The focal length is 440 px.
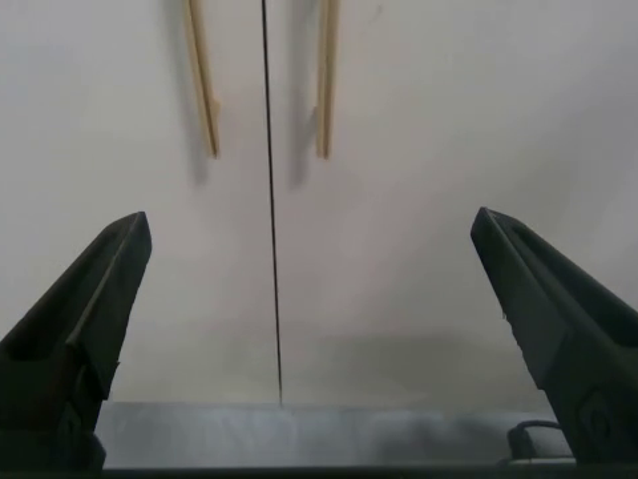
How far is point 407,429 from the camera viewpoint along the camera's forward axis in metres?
0.758

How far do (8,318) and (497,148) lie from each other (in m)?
0.537

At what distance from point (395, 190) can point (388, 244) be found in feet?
0.208

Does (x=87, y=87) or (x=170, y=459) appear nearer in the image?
(x=87, y=87)

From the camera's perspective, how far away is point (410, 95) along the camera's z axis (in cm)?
31.5

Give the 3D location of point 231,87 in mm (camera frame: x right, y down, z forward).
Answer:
(-61, -107, 302)

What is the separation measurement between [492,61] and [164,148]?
9.64 inches

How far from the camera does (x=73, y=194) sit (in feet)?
1.171

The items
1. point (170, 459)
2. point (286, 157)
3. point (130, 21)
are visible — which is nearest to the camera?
point (130, 21)

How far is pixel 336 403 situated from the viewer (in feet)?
2.125

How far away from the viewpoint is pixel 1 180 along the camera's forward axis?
0.342 metres

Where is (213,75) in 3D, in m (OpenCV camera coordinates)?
(-0.073, -0.113, 0.295)

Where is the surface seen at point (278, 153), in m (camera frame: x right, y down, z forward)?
(-0.032, -0.068, 0.342)

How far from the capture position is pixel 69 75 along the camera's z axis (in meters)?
0.287

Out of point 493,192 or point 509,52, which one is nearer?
point 509,52

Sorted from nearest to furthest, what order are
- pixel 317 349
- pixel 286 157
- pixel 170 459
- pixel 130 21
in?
1. pixel 130 21
2. pixel 286 157
3. pixel 317 349
4. pixel 170 459

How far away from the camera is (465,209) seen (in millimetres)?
392

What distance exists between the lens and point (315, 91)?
1.013 feet

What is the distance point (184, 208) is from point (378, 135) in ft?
0.576

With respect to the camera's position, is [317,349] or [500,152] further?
[317,349]

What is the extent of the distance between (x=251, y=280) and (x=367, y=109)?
211 mm

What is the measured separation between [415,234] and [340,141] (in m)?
0.124

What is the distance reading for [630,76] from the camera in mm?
316
